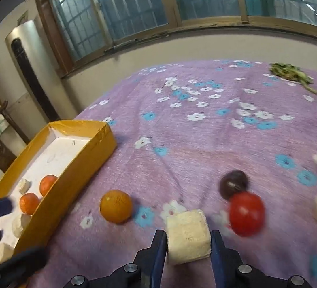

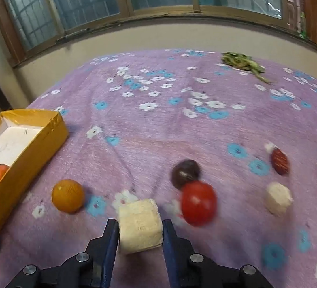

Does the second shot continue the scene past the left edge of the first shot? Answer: no
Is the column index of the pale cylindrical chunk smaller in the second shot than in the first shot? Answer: yes
